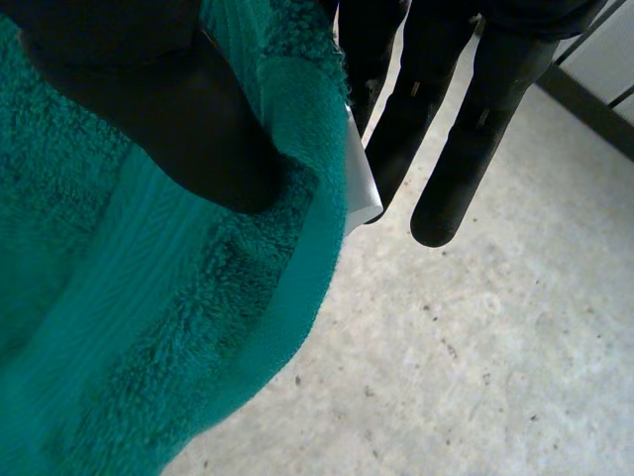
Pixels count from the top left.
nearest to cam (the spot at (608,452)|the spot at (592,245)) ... The spot at (608,452)
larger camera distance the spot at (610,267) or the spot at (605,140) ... The spot at (605,140)
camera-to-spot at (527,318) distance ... 73.8 centimeters
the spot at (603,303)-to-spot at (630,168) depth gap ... 31.6 centimeters
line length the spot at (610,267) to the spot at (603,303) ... 11.9 centimeters
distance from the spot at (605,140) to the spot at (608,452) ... 91.6 centimeters
